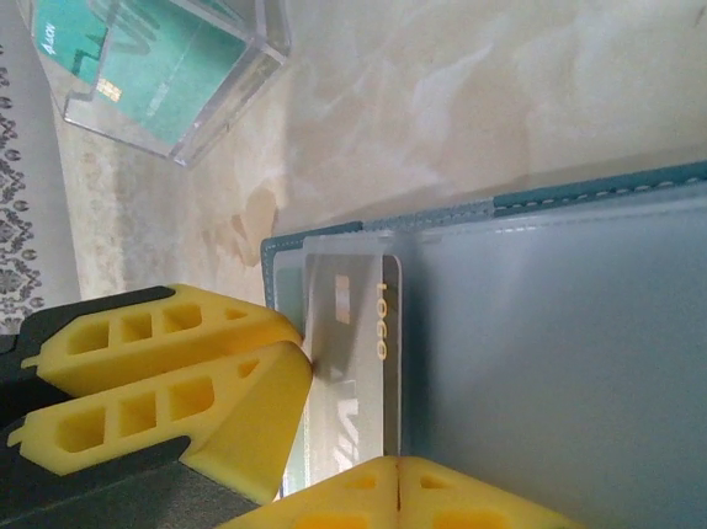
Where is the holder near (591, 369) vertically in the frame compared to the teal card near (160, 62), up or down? down
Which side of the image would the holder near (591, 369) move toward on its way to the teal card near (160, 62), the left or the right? left
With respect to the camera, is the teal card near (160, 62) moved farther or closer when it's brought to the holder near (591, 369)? closer
